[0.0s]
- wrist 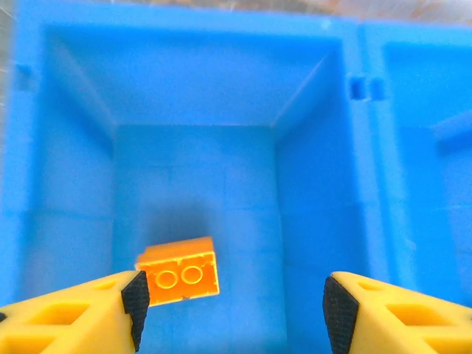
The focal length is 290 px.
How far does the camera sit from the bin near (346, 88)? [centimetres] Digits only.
13.4

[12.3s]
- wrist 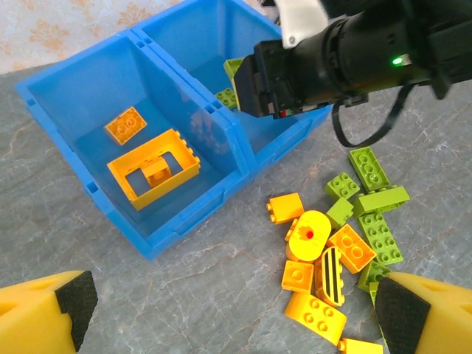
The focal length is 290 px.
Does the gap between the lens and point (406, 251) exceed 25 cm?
yes

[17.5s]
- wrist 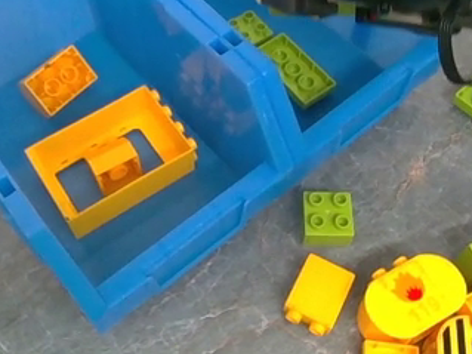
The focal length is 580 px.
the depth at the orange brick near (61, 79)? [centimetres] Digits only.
43.3

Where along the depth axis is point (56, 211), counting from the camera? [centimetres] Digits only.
40.2

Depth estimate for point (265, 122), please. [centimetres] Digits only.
34.0

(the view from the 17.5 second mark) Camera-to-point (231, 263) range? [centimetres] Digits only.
39.2

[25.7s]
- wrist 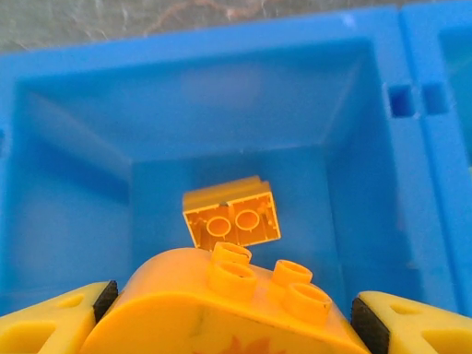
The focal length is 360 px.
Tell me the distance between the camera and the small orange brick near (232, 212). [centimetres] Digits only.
19.4

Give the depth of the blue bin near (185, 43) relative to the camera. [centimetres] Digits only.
13.0

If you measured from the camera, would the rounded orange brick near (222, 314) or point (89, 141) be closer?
rounded orange brick near (222, 314)

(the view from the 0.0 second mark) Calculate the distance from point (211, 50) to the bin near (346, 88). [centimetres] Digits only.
6.6

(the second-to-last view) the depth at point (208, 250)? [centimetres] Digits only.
36.7

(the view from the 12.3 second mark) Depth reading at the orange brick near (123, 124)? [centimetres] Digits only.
40.7

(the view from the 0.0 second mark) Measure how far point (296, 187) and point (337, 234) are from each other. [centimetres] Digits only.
5.6

